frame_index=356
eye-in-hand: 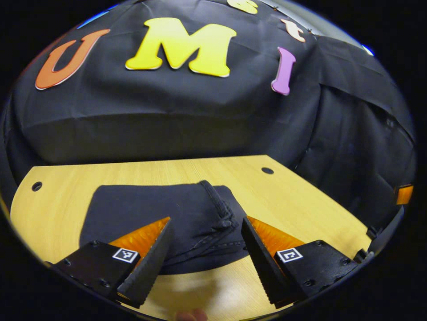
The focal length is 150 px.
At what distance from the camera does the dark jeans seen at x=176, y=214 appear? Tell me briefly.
Around 9.6 inches.

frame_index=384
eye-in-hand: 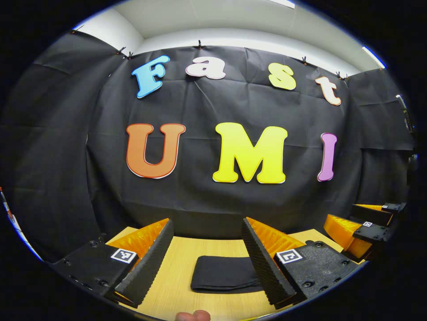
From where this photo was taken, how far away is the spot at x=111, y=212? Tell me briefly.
The camera is 22.4 inches from the spot at x=111, y=212.

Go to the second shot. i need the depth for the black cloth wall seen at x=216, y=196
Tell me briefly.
The camera is 22.2 inches from the black cloth wall seen at x=216, y=196.

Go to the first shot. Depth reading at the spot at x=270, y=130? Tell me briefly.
I'd estimate 23.6 inches.

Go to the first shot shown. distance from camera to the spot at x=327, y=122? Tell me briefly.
It's about 23.8 inches away.

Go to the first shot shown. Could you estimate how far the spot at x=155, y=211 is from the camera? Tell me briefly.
Around 9.5 inches.

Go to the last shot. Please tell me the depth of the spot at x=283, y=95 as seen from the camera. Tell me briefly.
The camera is 22.4 inches from the spot at x=283, y=95.

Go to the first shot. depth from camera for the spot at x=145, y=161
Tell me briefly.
Approximately 16.3 inches.

